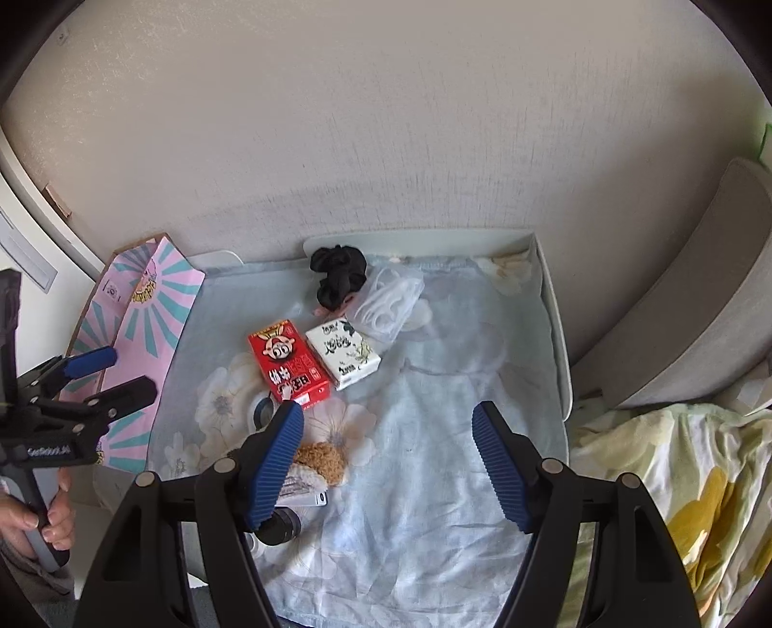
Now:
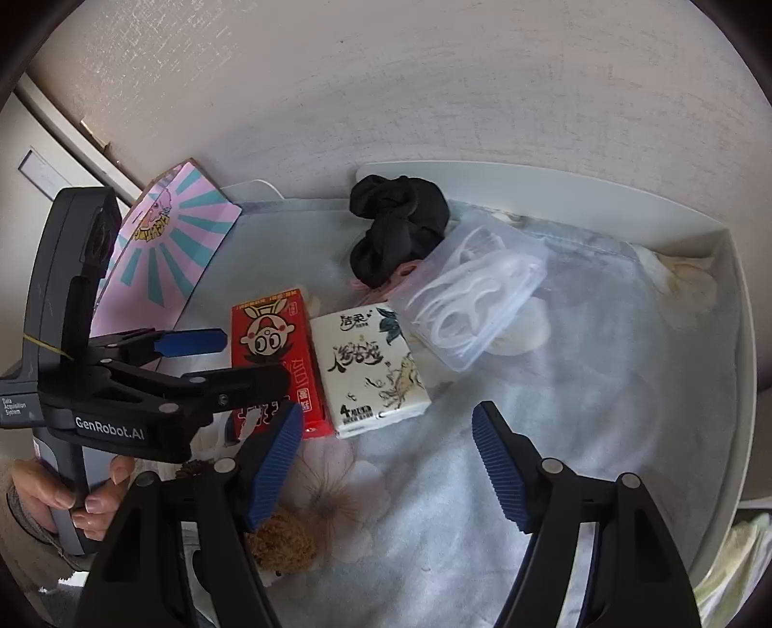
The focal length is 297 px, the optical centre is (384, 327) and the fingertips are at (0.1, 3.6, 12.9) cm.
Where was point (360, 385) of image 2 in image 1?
[344, 356]
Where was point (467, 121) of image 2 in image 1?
[372, 209]
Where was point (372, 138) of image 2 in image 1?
[314, 221]
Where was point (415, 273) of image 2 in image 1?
[354, 299]
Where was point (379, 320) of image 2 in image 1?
[342, 326]
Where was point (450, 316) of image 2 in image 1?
[379, 316]
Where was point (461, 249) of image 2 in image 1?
[376, 282]
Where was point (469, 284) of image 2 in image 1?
[385, 299]
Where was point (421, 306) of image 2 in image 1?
[362, 315]
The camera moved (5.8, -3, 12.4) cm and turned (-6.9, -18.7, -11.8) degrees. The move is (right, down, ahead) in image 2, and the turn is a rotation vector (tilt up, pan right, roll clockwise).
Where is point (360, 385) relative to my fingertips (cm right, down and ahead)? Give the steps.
Match in image 1: (344, 356)
Lens distortion: small
With the camera's turn undone = (344, 356) rotated by (6.9, 18.7, 11.8) degrees = (440, 321)
Disparity in x = 440 − 360 = 80 px
Pixels from centre = 440 − 384 = 56 px
Depth = (focal length × move right − pixels from centre × move ahead) / disparity = (297 × 5.8 − 56 × 12.4) / 80 = (1722.6 − 694.4) / 80 = 1028.2 / 80 = 12.9 cm
Right of the camera = (x − centre x) × depth / focal length = (360 − 384) × 12.9 / 297 = -1.0 cm
Down from the camera = (y − centre y) × depth / focal length = (385 − 327) × 12.9 / 297 = 2.5 cm
From the fingertips = (right, down, depth) − fingertips = (-1.0, 2.5, 12.9) − (0.1, 3.6, 12.9) = (-1.1, -1.1, 0.0) cm
Would closing now pinch that exact spot? maybe
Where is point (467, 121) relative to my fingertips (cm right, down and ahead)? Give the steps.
Match in image 1: (372, 209)
Lens distortion: too large to triangulate
Depth ≈ 12.6 cm
Right of the camera ≈ 4.4 cm
Down from the camera ≈ -11.1 cm
From the fingertips = (right, down, depth) − fingertips = (4.4, -11.1, 12.6) − (0.1, 3.6, 12.9) = (4.3, -14.7, -0.3) cm
Would closing now pinch that exact spot? no
